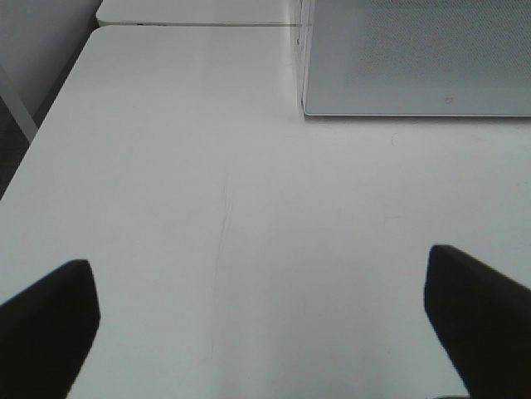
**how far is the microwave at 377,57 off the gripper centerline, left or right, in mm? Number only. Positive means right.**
+132

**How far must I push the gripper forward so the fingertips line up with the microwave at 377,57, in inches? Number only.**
15

